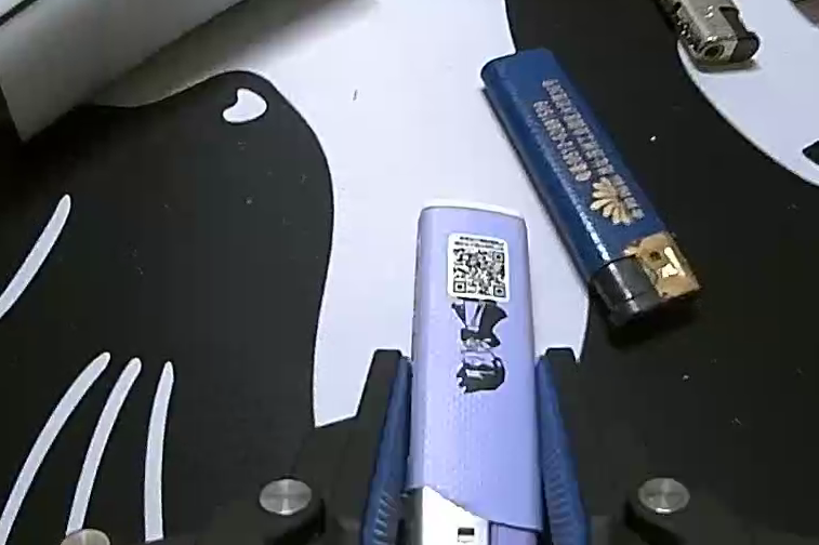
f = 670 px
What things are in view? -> A lilac lighter between gripper jaws, a dark blue lighter, part of another lighter at the top right, and a white object at the top left, over a black-and-white surface.
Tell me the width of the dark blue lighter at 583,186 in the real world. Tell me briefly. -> Around 0.023 m across.
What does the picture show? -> A gripper with its jaws around a lilac lighter, with other lighters lying nearby on a black-and-white patterned surface.
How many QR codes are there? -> One QR code.
